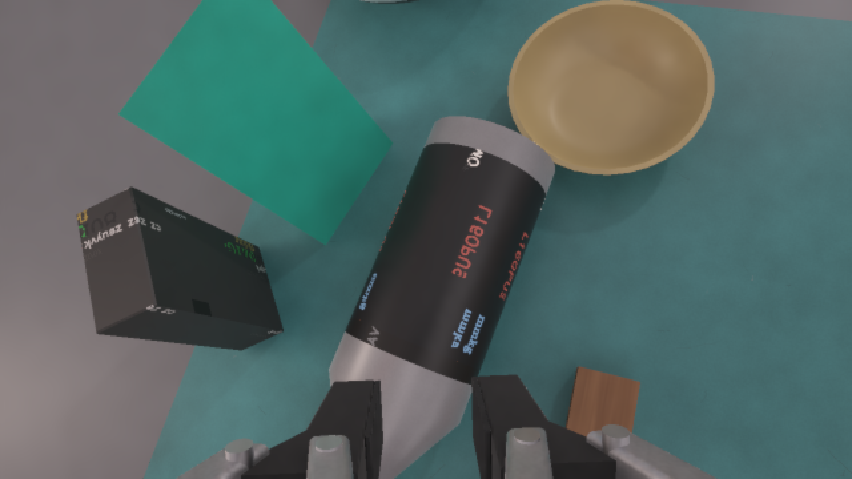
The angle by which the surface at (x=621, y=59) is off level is 27°.
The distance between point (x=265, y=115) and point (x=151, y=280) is 9.3 cm.
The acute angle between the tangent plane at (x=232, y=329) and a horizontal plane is 90°.
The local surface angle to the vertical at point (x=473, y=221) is 69°.
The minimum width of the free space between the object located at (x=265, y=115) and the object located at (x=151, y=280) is 2.6 cm.
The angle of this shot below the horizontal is 70°.
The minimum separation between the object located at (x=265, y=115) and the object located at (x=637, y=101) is 7.9 cm.
